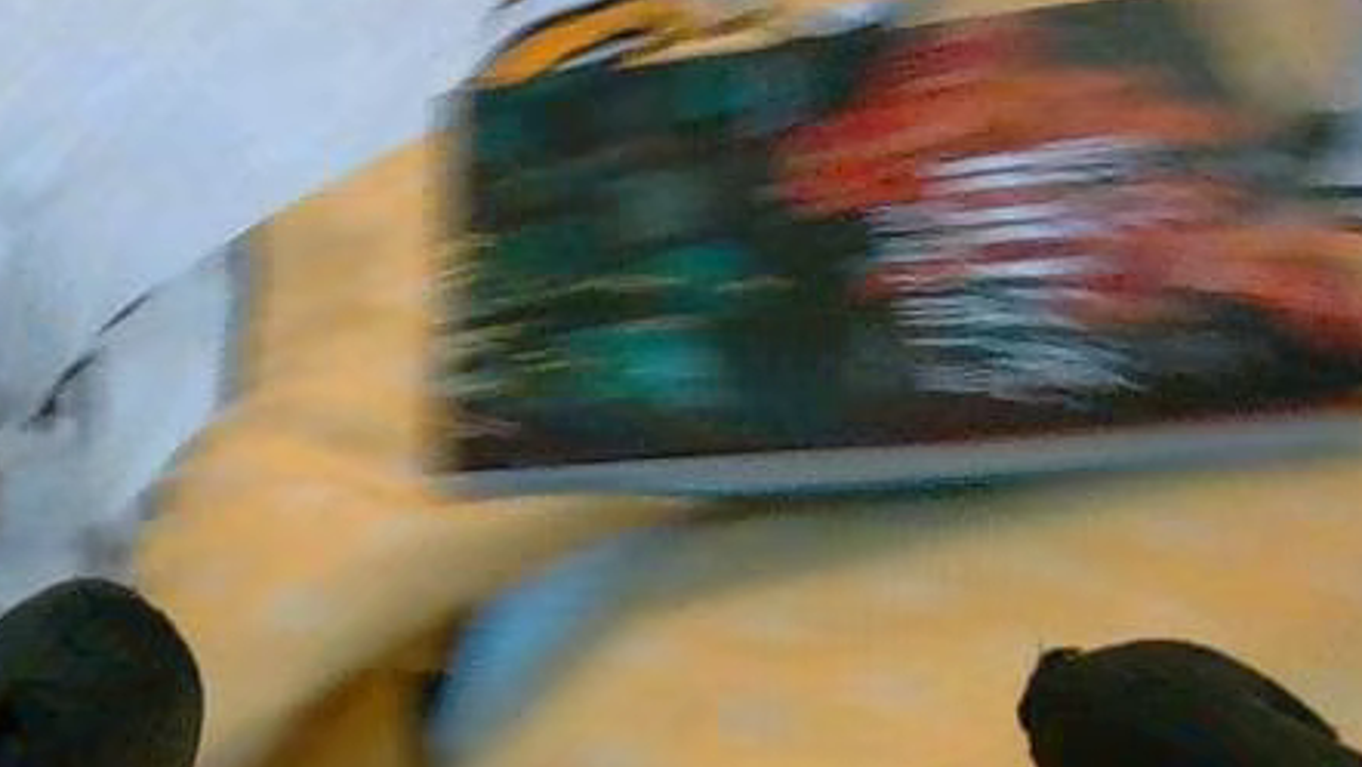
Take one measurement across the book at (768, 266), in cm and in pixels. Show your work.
Actual span ≈ 17.9 cm
Edge pixels: (446, 299), (1308, 213)
Span in pixels = √((1308 − 446)² + (299 − 213)²) = 866 px
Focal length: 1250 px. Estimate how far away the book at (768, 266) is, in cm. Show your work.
Depth = focal length × actual span / span in pixels = 1250 × 17.9 / 866 = 25.8 cm
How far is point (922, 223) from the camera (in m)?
0.265
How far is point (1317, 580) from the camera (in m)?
0.210
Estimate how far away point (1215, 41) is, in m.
0.286
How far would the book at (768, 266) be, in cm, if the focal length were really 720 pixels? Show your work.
Depth = focal length × actual span / span in pixels = 720 × 17.9 / 866 = 14.9 cm
